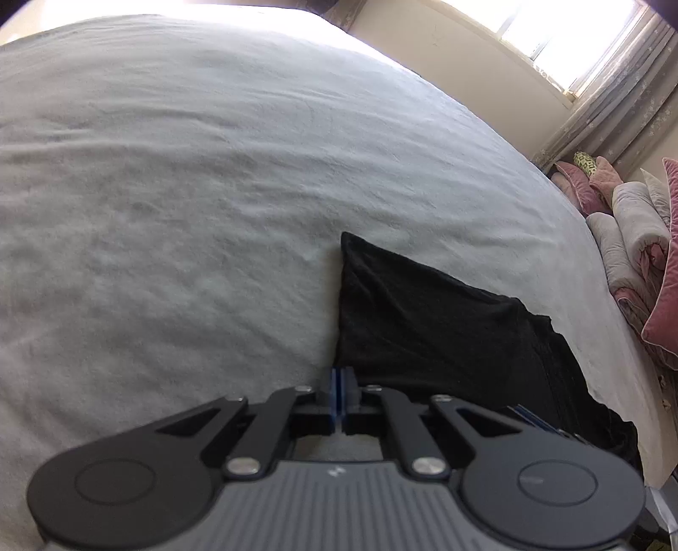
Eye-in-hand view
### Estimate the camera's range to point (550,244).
About 19.7 inches.

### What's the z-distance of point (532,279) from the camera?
14.3 inches from the camera.

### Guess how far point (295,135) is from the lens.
11.4 inches, roughly.

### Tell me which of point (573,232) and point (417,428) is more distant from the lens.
Point (573,232) is more distant.

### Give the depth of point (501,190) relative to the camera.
The camera is 20.5 inches from point (501,190).

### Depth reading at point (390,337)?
Approximately 7.8 inches.

